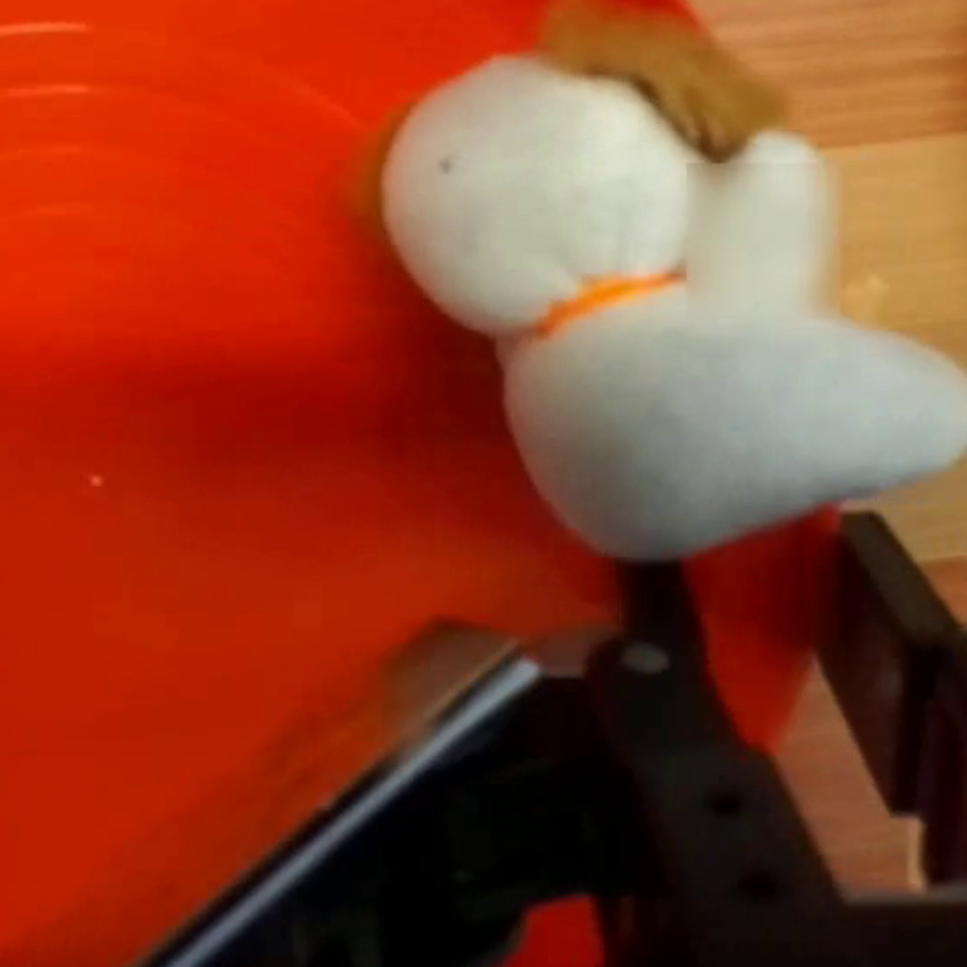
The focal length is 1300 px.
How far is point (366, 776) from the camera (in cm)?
10.6
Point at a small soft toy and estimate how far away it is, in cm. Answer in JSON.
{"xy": [607, 212], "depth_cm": 14.2}
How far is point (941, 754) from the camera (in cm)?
12.7
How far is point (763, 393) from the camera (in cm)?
14.2
